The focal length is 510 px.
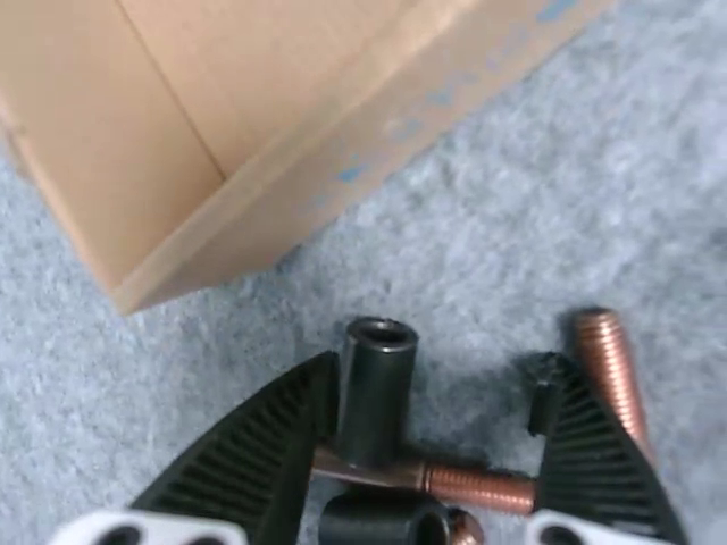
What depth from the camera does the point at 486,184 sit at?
10.8 cm

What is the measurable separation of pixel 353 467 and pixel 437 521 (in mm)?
25

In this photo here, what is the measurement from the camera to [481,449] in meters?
0.124

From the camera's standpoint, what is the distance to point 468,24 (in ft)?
0.203

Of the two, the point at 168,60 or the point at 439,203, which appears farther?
the point at 168,60

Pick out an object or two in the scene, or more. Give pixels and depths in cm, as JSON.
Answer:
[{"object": "cardboard box", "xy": [217, 136], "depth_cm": 13.4}, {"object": "black sleeve", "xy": [375, 392], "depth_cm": 11.9}, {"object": "bolt", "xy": [483, 487], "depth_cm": 12.2}]

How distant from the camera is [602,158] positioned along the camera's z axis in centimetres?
9.7

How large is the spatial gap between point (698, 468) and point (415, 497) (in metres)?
0.062

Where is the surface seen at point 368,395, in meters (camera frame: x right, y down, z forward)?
(-0.002, 0.029, 0.119)

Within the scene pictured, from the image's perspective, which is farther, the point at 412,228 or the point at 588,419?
the point at 412,228

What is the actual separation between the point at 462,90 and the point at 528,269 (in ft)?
0.136

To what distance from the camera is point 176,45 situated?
0.132 meters

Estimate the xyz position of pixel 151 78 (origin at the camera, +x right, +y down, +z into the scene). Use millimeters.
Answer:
(-60, -52, 137)

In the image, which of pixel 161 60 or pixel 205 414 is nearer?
pixel 161 60

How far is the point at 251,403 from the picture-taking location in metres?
0.100

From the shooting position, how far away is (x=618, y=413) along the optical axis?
0.102 m

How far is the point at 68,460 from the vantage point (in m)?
0.209
